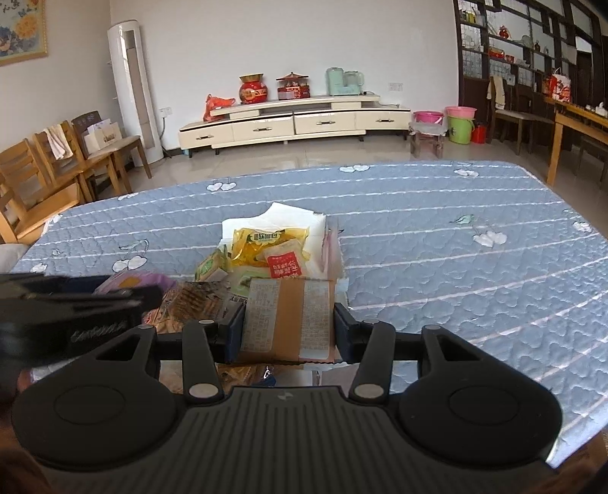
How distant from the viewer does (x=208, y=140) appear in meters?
2.344

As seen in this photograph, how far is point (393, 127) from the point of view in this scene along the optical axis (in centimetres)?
227.2

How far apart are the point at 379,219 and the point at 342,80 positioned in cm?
223.7

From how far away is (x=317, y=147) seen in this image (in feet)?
7.489

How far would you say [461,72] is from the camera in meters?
2.003

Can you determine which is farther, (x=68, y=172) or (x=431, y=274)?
(x=68, y=172)

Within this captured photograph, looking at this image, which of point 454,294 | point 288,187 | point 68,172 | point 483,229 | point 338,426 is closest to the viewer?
point 338,426

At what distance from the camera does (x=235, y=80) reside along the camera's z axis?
7.188ft

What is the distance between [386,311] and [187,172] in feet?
7.098

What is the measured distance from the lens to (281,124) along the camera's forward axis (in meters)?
2.271

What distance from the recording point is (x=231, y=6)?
5.758ft

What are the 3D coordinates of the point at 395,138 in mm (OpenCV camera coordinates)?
(939, -985, 2367)

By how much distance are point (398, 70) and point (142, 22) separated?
241.1 cm

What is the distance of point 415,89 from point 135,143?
8.060 ft

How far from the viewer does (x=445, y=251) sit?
324 mm

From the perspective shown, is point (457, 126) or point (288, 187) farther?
point (457, 126)

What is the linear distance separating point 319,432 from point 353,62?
105.09 inches

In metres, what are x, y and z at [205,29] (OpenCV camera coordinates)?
(-0.754, -1.898, 1.875)

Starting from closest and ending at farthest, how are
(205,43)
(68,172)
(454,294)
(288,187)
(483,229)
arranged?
(454,294) → (483,229) → (288,187) → (68,172) → (205,43)

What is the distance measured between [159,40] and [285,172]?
246.8cm

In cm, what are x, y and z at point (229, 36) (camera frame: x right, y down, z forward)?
(-54.3, -181.2, 193.9)

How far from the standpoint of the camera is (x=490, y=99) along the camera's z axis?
200.4 cm

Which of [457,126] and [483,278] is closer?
[483,278]
